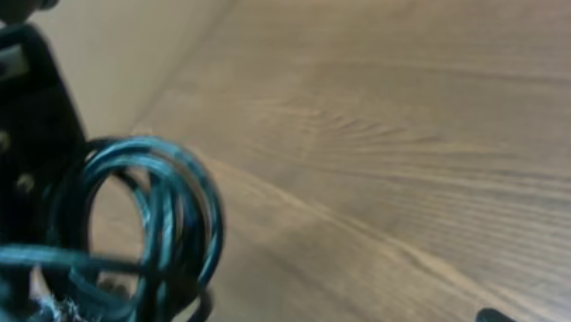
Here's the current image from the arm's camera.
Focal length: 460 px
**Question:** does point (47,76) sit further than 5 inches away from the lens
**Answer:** Yes

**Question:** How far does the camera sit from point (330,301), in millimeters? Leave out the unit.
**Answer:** 438

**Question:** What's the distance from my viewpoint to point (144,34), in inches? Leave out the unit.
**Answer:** 36.3

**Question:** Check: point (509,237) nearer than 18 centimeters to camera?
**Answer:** No

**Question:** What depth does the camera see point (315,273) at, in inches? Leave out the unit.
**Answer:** 18.4

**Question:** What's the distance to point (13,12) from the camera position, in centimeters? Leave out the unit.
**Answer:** 21.5

